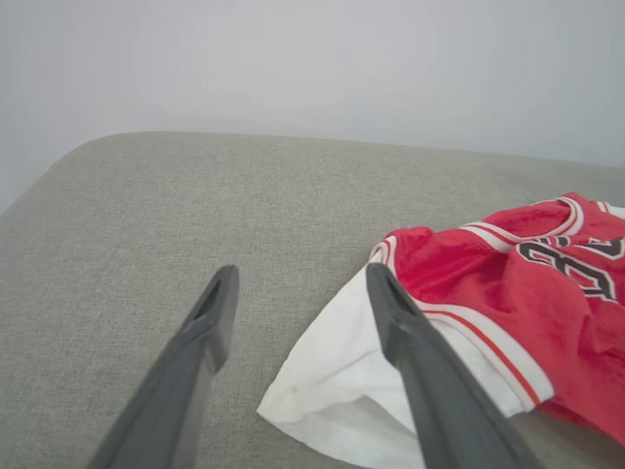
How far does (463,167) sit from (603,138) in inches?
19.18

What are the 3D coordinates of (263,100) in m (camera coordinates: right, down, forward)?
(-0.084, -0.230, 0.538)

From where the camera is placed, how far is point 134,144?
15.92 inches

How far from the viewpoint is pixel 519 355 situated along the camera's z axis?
164mm

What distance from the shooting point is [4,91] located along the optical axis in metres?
0.490

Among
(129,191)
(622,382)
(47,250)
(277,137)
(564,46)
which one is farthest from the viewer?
(564,46)

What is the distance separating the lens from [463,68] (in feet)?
1.736

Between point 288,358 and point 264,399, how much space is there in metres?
0.026

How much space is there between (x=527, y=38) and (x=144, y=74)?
2.045 feet

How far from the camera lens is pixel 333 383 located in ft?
0.602

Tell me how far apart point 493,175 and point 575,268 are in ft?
0.667

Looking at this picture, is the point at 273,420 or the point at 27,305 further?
the point at 27,305

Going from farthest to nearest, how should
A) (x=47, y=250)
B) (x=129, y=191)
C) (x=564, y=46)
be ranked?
(x=564, y=46) → (x=129, y=191) → (x=47, y=250)

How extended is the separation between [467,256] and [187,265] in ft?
0.692

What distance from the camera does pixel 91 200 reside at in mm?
310

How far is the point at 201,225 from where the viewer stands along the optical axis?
0.285 m

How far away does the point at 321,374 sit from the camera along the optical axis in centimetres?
18.8

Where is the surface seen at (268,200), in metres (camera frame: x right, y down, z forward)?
(-0.044, -0.034, 0.315)

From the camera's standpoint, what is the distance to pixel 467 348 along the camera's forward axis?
0.171m

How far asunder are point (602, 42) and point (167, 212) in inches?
28.72

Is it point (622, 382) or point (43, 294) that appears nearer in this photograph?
point (622, 382)

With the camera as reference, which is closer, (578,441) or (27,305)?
(578,441)

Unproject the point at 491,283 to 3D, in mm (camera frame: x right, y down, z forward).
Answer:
(120, 33, 216)
